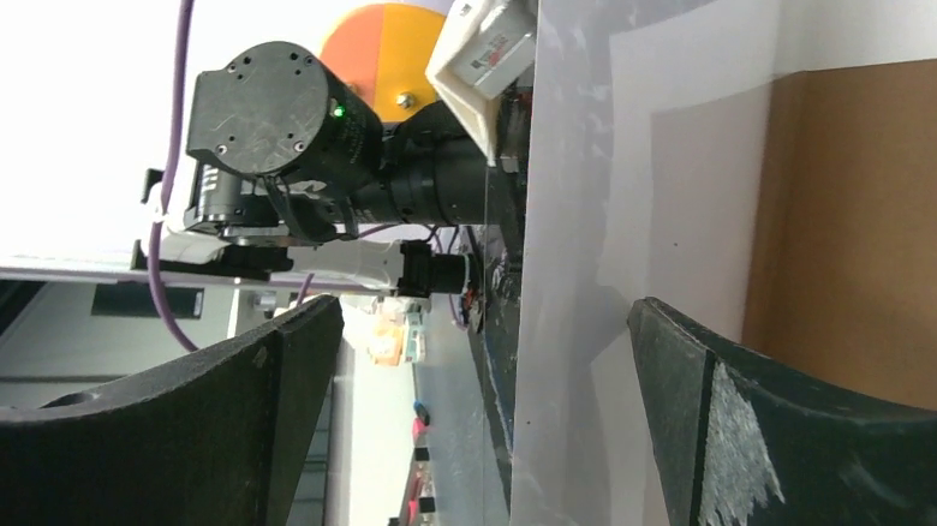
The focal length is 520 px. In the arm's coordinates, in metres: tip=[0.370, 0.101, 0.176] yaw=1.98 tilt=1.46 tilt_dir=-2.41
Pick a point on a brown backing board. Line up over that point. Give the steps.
Brown backing board: at (882, 297)
Spot straight below the gripper: (571, 311)
Offset right in the image ≈ 0.005 m
Offset up in the image ≈ 0.012 m
Image right, in the arm's axes = (cos(yaw), sin(yaw)) = (cos(1.98), sin(1.98)) = (-0.398, 0.917)
Image up, in the arm's axes = (-sin(yaw), cos(yaw)) = (-0.917, -0.398)
Move = offset right × image right + offset up × image up = 0.005 × (-0.398, 0.917) + 0.012 × (-0.917, -0.398) = (-0.013, 0.000) m
New position = tip + move = (0.370, 0.101) + (-0.013, 0.000) = (0.357, 0.101) m
Distance to move = √((-0.013)² + 0.000²) = 0.013 m
Already lined up (within 0.02 m)? 0.013 < 0.02, so yes
